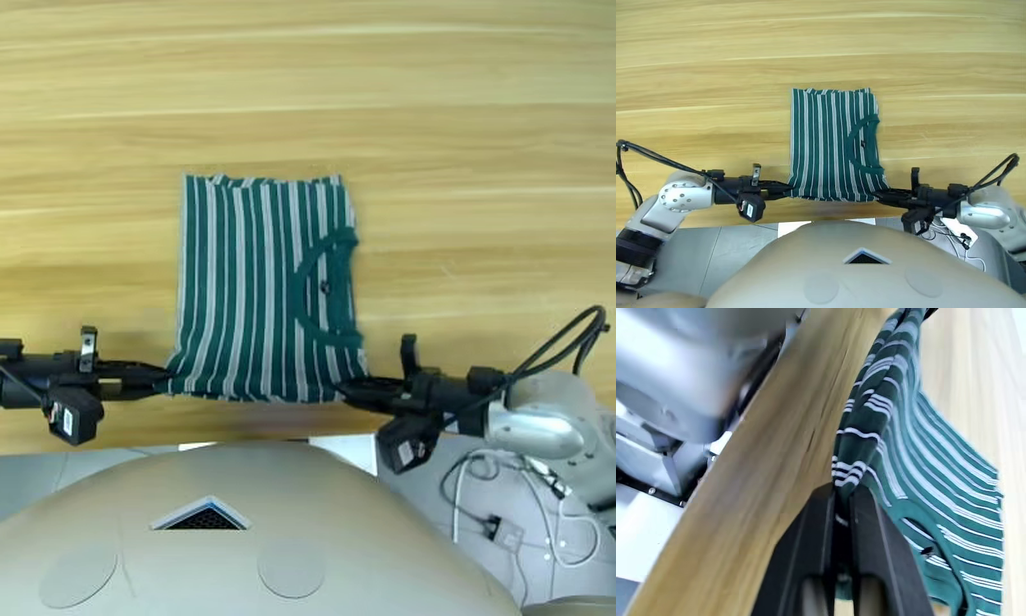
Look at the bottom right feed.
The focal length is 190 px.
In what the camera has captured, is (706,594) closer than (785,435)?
Yes

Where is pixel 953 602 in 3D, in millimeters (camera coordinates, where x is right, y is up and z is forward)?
(132, -132, 196)

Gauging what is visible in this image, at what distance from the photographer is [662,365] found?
15.1 cm

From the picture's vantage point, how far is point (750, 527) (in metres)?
0.14

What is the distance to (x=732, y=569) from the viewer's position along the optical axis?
0.426 ft

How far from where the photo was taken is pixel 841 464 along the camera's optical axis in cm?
8.6

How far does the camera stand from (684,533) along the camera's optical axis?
122mm

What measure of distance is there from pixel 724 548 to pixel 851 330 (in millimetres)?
278

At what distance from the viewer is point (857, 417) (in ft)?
0.32

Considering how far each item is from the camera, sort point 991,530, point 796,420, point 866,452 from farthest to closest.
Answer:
point 991,530 > point 796,420 > point 866,452

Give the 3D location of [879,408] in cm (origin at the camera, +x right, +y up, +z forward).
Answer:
(2.9, 3.2, 10.1)

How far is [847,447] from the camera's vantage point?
0.293 feet

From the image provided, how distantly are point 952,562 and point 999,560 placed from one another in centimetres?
9.2

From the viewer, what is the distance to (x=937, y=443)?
10.08 inches

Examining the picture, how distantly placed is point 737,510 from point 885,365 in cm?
13.7

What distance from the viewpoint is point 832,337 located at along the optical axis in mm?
227

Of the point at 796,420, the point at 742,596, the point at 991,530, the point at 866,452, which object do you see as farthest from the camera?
the point at 991,530

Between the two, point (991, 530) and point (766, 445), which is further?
point (991, 530)

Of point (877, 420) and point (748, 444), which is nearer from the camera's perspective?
point (877, 420)

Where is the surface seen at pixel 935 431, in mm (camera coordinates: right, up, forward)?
(152, 54, 264)

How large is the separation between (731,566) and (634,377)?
0.549 ft

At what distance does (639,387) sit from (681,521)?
0.411 ft

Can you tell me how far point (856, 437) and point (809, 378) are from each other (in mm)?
134
